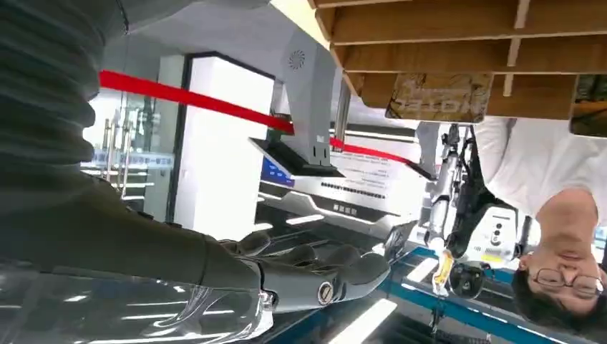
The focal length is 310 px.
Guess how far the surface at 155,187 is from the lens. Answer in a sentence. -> Its depth is about 330 cm.
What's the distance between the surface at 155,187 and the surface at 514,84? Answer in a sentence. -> It comes to 355 cm.
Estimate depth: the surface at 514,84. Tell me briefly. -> About 20 cm from the camera.
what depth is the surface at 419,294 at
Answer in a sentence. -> It's about 421 cm away.
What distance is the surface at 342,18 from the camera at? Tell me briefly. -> 19 cm from the camera.
